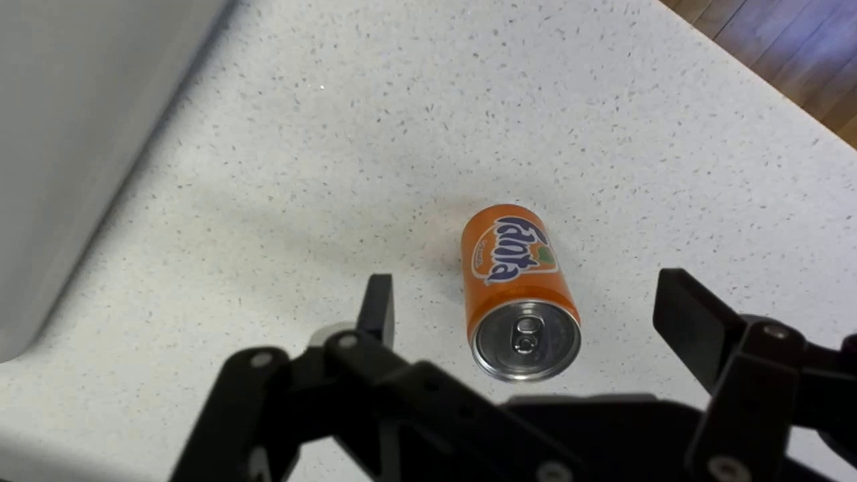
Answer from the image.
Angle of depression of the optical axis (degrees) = 60
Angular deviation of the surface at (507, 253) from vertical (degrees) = 2
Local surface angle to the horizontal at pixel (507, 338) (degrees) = 8
